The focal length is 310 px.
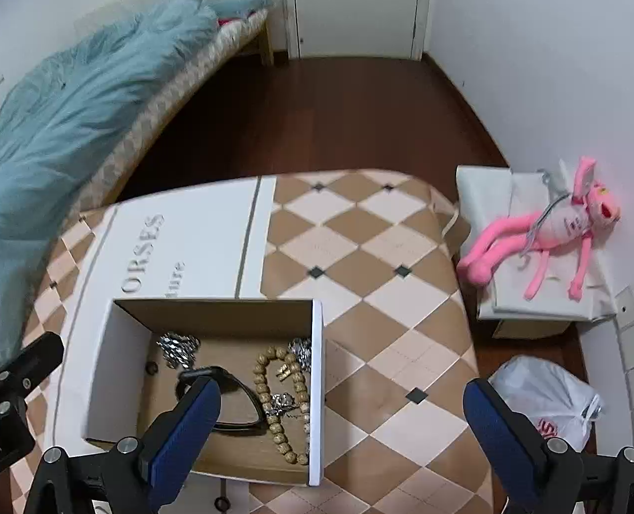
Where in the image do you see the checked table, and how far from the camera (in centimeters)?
(383, 304), 27.0 centimeters

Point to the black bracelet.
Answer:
(224,404)

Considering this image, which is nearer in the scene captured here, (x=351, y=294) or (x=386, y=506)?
(x=386, y=506)

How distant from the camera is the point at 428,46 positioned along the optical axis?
1662 mm

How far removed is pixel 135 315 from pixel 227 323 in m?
0.091

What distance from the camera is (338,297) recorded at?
278 mm

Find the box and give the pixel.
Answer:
(316, 394)

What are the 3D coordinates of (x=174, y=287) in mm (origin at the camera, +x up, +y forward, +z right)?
(-28, 300, -152)

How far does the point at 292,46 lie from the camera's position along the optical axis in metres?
1.795

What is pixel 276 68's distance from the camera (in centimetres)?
177.2

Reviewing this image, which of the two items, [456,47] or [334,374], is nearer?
[334,374]

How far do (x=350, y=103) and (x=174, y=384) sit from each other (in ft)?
4.787

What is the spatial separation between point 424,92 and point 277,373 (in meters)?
1.719

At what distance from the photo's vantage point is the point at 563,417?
0.385 meters

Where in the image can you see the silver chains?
(178, 348)

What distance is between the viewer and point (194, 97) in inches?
63.37

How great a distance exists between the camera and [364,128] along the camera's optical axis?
123.1 centimetres

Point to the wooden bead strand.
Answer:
(286,404)

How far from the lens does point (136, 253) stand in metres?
0.332

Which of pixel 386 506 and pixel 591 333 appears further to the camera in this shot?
pixel 591 333

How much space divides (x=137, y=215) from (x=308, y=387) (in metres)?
0.326

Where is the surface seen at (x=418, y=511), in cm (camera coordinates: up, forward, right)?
(-19.1, 16.2, 7.4)
